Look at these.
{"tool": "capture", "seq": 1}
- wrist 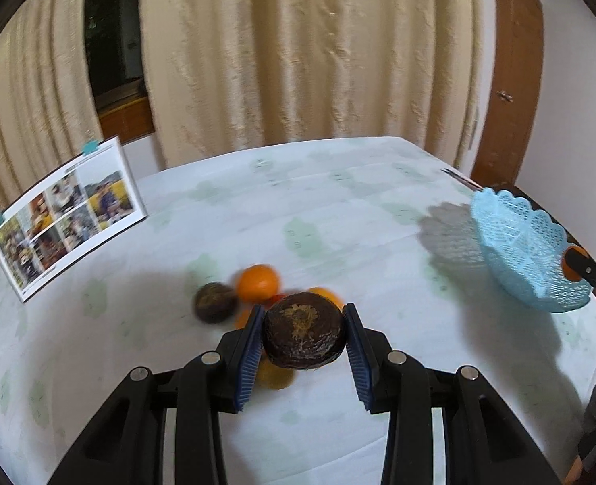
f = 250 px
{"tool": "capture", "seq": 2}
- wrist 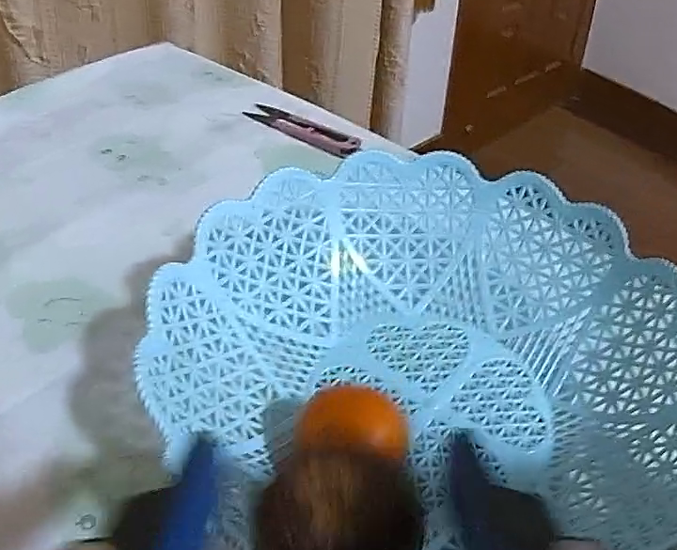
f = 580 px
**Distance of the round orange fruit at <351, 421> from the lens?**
183 mm

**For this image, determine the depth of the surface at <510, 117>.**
1976 mm

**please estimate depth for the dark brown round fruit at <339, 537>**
141 mm

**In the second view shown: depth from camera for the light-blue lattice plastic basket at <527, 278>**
265 mm

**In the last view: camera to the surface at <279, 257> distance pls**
254 mm

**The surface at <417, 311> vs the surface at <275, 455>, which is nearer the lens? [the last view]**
The surface at <275, 455>

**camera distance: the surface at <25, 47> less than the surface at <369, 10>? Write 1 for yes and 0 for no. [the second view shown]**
1

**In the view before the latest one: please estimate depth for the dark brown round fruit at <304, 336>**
95 mm

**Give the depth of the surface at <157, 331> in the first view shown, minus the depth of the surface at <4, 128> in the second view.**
-198 mm

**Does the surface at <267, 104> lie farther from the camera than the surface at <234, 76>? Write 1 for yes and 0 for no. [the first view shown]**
1

